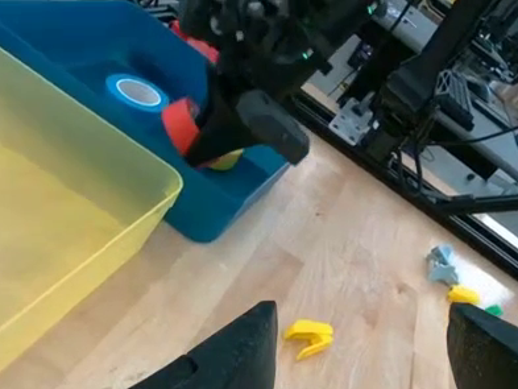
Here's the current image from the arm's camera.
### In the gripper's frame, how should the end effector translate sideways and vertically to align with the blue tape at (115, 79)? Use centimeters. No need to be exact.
left: 21 cm, then up: 6 cm

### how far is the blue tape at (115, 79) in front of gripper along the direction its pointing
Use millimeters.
about 349 mm

